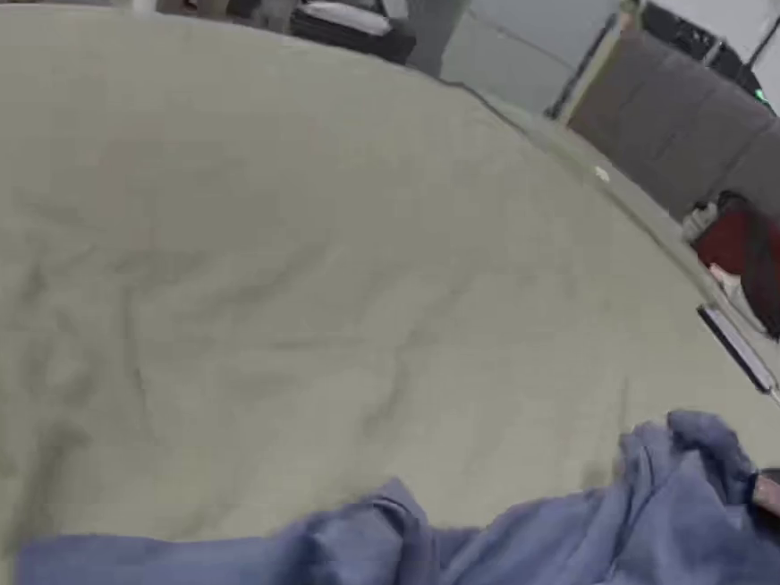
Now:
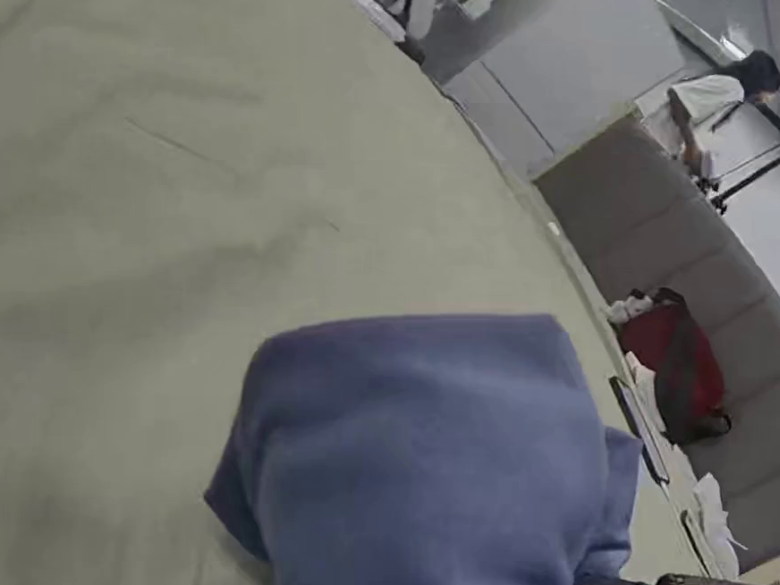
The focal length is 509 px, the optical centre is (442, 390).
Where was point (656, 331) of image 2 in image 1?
[729, 233]
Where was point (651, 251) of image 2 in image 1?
[698, 156]
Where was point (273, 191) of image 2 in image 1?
[372, 341]
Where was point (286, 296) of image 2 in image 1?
[417, 427]
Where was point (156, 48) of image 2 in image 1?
[231, 263]
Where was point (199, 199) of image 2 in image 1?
[333, 388]
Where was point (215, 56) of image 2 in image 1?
[271, 233]
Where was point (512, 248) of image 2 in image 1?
[568, 231]
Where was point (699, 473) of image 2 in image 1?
out of view
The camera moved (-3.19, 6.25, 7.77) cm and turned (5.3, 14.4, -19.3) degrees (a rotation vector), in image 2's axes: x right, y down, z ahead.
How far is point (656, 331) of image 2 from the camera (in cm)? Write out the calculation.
In image 1: (729, 233)
Lens distortion: too large to triangulate
Depth ≈ 94.2 cm
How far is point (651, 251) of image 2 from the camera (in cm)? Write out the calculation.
In image 1: (698, 156)
Lens distortion: too large to triangulate
Depth ≈ 108.8 cm
